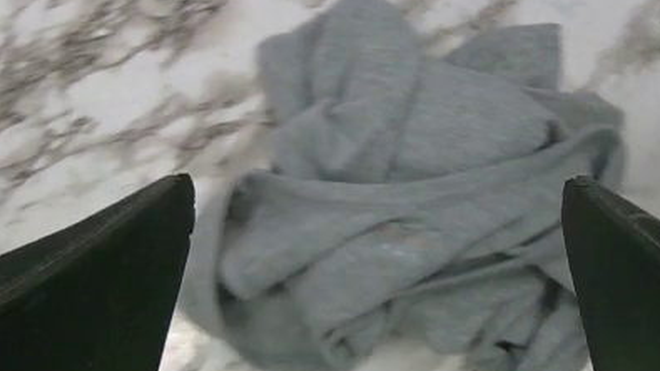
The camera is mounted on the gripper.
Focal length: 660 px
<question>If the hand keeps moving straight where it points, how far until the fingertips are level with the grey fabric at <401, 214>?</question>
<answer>Around 74 mm.</answer>
